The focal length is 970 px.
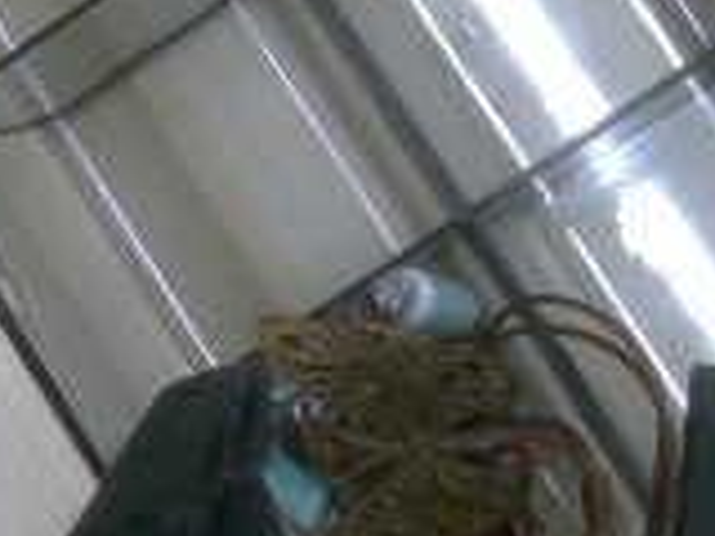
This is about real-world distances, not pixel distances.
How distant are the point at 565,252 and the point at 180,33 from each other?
0.08 m

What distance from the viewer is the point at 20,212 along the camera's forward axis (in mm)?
178

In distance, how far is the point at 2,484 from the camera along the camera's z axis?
0.570 ft

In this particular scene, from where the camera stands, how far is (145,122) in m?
0.18

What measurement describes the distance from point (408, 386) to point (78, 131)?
80mm

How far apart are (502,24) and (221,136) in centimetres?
5.3

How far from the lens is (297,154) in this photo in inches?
6.90

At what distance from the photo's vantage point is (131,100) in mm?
178

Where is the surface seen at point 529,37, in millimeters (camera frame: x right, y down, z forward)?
(30, -40, 174)

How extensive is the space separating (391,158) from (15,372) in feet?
0.26

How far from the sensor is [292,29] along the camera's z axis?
0.18 m

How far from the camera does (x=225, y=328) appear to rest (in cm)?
17.3

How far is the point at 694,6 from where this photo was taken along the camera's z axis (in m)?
0.17

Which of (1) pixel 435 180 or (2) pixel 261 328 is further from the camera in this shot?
(1) pixel 435 180

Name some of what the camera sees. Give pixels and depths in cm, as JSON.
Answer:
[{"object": "brass butterfly pendant", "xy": [408, 444], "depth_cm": 14.5}]

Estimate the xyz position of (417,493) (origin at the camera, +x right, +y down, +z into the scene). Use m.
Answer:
(0.009, 0.035, 0.148)

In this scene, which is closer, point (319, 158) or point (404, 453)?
point (404, 453)
